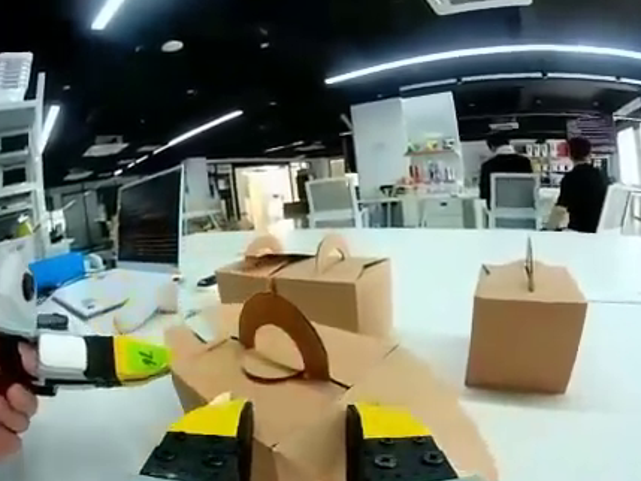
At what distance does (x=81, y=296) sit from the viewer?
0.559 m

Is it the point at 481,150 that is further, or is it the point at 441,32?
the point at 481,150

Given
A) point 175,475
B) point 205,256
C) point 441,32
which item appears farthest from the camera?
point 441,32

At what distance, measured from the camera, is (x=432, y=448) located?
71 millimetres

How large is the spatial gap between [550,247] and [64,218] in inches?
237.46

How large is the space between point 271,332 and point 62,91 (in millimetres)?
4266

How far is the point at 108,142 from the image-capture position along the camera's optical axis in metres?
4.166

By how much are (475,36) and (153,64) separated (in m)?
3.596

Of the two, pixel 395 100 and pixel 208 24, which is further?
pixel 395 100

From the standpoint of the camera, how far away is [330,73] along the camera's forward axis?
3793 millimetres

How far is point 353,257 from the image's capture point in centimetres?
36.2

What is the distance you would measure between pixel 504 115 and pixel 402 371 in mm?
6134

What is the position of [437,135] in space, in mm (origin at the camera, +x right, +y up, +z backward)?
(1524, 1375, -3748)

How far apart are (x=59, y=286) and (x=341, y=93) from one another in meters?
4.686

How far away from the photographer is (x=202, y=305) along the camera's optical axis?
19.44 inches

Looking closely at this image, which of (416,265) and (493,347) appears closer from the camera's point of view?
(493,347)

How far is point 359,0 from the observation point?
2.208 m

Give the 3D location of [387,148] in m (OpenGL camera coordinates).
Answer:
(1.069, 1.452, -4.758)

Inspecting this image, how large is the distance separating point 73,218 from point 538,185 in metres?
6.382

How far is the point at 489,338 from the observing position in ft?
0.706

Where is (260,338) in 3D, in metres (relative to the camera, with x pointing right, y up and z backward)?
(-0.034, -0.057, -0.175)

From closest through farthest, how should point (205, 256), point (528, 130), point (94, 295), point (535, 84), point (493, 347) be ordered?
point (493, 347)
point (94, 295)
point (205, 256)
point (535, 84)
point (528, 130)

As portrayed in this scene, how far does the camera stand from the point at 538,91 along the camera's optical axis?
3.965 m
